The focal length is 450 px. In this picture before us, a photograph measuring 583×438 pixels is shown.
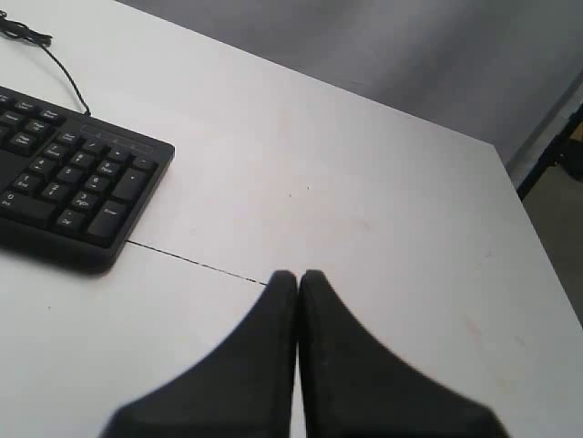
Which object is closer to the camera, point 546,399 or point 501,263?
point 546,399

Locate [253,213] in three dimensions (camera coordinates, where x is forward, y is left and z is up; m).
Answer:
(0.387, 0.032, -0.011)

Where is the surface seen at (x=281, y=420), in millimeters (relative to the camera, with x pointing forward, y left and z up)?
(53, 1, -26)

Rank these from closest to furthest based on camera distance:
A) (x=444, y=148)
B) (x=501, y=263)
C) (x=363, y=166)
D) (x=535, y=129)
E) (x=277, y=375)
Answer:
(x=277, y=375) → (x=501, y=263) → (x=363, y=166) → (x=444, y=148) → (x=535, y=129)

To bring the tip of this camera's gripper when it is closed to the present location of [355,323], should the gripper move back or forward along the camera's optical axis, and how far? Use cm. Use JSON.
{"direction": "back", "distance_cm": 3.3}

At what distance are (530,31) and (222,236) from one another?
2.755ft

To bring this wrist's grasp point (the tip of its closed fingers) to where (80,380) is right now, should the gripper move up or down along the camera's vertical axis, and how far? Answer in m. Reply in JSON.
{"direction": "down", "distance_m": 0.061}

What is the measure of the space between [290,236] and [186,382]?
0.316m

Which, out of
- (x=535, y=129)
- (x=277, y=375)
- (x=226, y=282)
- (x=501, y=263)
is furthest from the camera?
(x=535, y=129)

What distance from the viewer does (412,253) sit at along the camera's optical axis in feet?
1.387

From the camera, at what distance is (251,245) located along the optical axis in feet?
1.167

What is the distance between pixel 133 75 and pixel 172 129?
3.97 inches

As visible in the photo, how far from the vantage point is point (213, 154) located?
432mm

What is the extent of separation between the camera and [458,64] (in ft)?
3.100

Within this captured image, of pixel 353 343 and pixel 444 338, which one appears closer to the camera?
pixel 353 343

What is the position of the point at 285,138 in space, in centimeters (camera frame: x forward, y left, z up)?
(50.4, 0.6, 6.9)

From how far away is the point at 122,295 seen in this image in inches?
11.13

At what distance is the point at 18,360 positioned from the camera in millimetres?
233

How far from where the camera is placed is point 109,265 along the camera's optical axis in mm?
288

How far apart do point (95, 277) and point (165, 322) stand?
2.10 inches

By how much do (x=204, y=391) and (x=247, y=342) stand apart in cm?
1.8

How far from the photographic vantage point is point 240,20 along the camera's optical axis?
0.926 m

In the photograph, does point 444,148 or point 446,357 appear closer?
point 446,357

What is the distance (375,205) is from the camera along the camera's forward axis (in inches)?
18.25

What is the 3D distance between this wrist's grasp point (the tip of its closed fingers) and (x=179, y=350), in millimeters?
172

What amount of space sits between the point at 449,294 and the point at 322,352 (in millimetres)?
352

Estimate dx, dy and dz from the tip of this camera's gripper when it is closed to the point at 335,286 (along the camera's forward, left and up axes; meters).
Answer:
(0.233, -0.034, -0.035)
